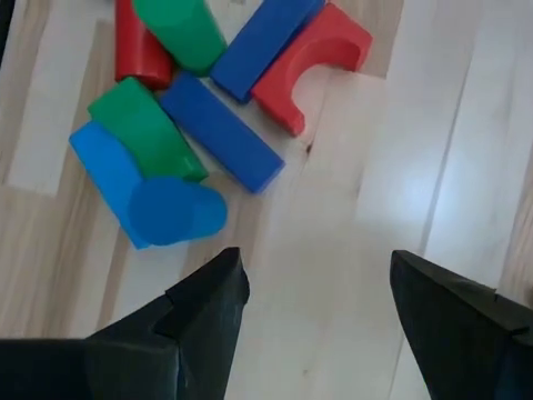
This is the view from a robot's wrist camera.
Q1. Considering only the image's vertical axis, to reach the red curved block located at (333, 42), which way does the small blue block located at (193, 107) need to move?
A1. Up

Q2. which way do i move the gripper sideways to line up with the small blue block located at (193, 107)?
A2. Left

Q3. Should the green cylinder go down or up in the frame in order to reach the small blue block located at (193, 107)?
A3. Down

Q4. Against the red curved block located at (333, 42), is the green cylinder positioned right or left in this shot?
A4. Left

